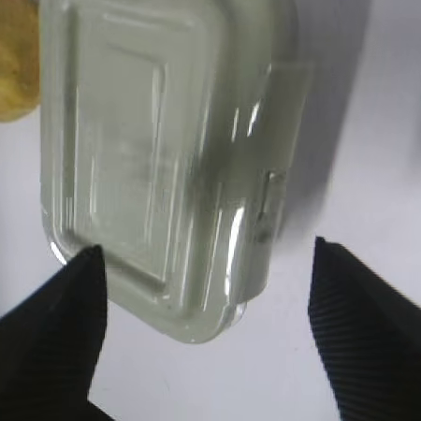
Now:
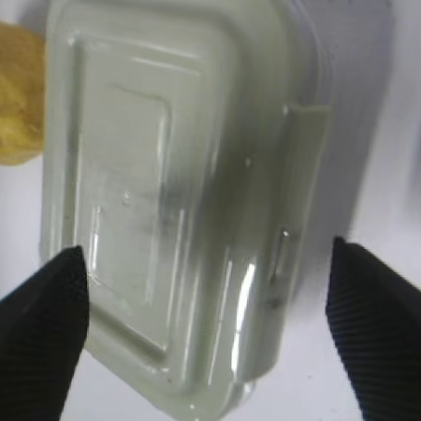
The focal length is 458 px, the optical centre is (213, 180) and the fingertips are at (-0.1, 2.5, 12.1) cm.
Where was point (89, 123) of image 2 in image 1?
[85, 83]
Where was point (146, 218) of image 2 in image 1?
[142, 167]
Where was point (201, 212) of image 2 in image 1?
[193, 164]
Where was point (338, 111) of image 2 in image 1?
[317, 60]
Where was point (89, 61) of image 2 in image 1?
[84, 25]
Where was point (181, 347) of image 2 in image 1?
[178, 279]
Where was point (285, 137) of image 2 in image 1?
[270, 93]
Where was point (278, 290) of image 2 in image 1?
[265, 225]
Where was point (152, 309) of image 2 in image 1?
[151, 247]
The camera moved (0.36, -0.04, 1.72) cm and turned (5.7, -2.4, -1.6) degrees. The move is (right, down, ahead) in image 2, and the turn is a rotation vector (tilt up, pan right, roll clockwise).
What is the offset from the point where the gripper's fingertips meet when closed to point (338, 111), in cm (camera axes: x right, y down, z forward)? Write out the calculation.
Match in image 1: (317, 60)
Lens distortion: small
Corrected for the turn = (317, 60) rotated by (-5.7, 2.4, 1.6) degrees = (338, 110)
Disparity in y = 110 − 111 = -1 px, too small to triangulate
Depth by eye ≈ 16.6 cm
Right of the camera = (x − centre x) × depth ÷ focal length = (338 − 213) × 16.6 ÷ 458 = 4.5 cm
Down from the camera = (y − centre y) × depth ÷ focal length = (111 − 180) × 16.6 ÷ 458 = -2.5 cm
Offset = (right, down, depth) − fingertips = (4.5, -2.5, 16.6) − (-0.1, 2.5, 12.1) = (4.6, -5.0, 4.5) cm
Between the fingers? no
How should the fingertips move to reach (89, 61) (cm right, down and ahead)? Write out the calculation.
Match in image 1: (84, 25)
Lens distortion: small
Corrected for the turn = (84, 25) rotated by (-5.7, 2.4, 1.6) degrees = (111, 73)
Disparity in x = 111 − 89 = 22 px
Pixels from centre = 111 − 213 = -102 px
Depth = (focal length × move right − pixels from centre × move ahead) ÷ disparity = (458 × 0.36 − (-102) × 1.72) ÷ 22 = (164.88 − (-175.44)) ÷ 22 = 340.32 ÷ 22 = 15.5 cm
Right of the camera = (x − centre x) × depth ÷ focal length = (89 − 213) × 15.5 ÷ 458 = -4.2 cm
Down from the camera = (y − centre y) × depth ÷ focal length = (61 − 180) × 15.5 ÷ 458 = -4.0 cm
Offset = (right, down, depth) − fingertips = (-4.2, -4.0, 15.5) − (-0.1, 2.5, 12.1) = (-4.1, -6.5, 3.4) cm
Between the fingers? no
